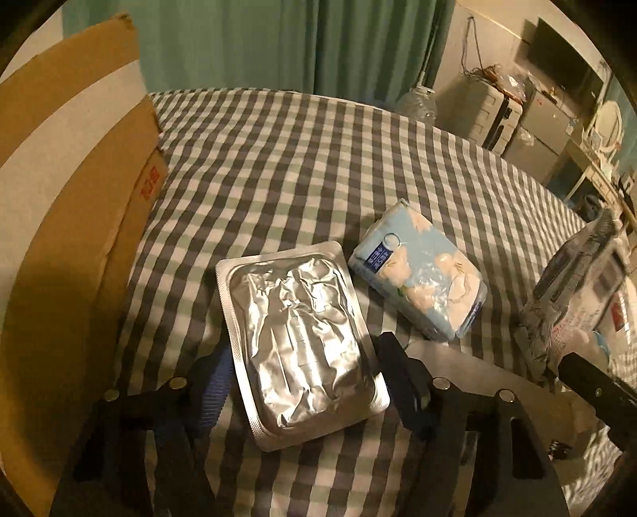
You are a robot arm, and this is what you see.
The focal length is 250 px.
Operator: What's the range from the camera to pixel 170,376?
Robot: 9.5 cm.
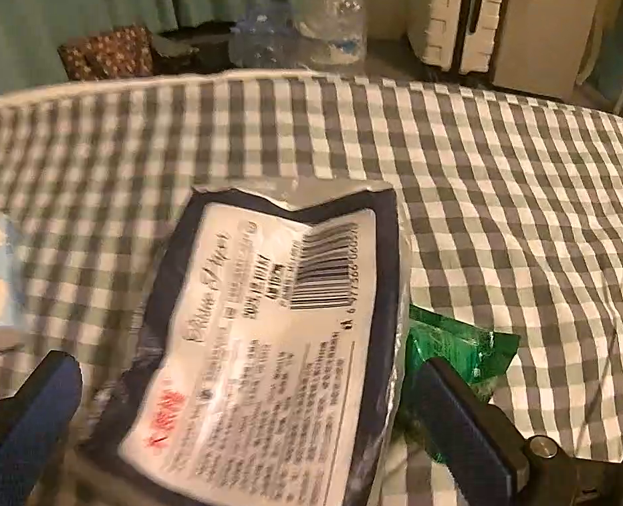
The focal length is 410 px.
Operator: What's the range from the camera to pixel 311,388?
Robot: 10.9 cm.
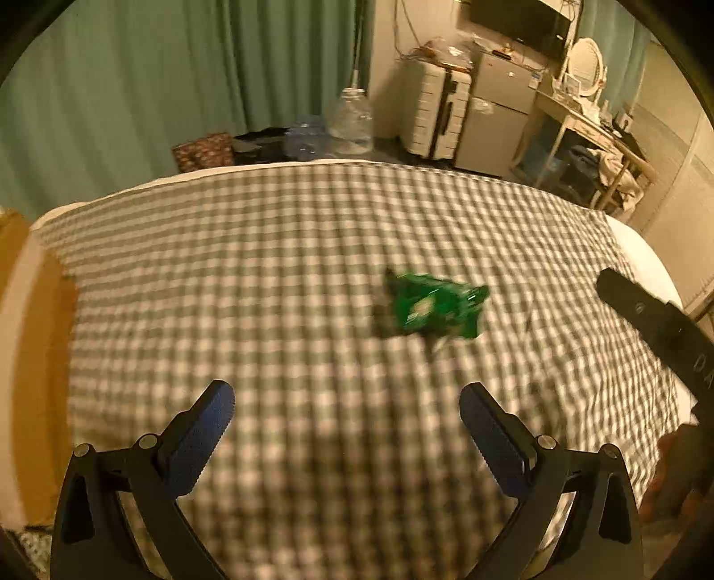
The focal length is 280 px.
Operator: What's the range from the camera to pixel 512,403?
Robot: 17.8 cm.
